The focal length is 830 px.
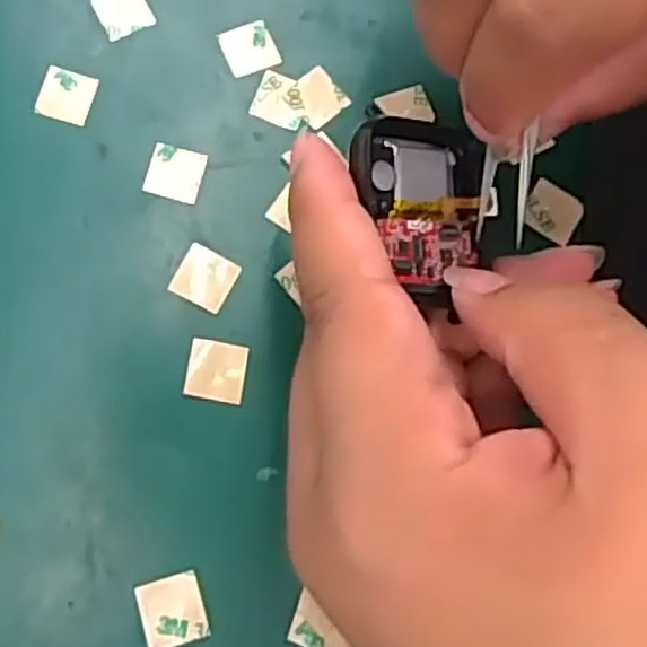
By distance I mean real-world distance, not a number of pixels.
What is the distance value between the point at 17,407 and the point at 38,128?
78 mm

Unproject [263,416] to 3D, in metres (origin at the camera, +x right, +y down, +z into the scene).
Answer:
(-0.016, 0.024, 0.221)

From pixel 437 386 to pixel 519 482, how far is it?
2.1 centimetres

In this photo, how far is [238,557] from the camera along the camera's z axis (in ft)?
0.703

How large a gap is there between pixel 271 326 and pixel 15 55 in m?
0.110

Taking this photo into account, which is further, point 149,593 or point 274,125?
point 274,125

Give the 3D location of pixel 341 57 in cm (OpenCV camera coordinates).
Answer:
(0.6, -8.0, 24.4)

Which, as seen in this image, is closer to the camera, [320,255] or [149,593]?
[320,255]

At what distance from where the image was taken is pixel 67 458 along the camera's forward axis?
8.29 inches

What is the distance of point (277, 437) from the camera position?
0.222 meters

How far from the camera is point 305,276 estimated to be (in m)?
0.173

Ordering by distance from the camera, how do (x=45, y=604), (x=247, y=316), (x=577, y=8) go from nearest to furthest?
1. (x=577, y=8)
2. (x=45, y=604)
3. (x=247, y=316)

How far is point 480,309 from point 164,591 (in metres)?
0.103

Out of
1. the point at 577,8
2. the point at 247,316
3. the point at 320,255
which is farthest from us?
the point at 247,316

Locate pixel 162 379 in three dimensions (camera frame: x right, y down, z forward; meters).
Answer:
(-0.043, 0.015, 0.219)

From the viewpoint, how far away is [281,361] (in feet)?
0.737

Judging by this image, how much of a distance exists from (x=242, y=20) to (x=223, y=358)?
102mm

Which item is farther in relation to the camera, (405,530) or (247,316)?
(247,316)

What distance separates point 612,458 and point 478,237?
6.6 cm

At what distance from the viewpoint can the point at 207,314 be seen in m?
0.223

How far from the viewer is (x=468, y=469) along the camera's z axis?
0.151 meters

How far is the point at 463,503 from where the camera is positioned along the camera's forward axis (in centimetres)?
14.9

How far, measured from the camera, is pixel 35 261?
0.716 ft
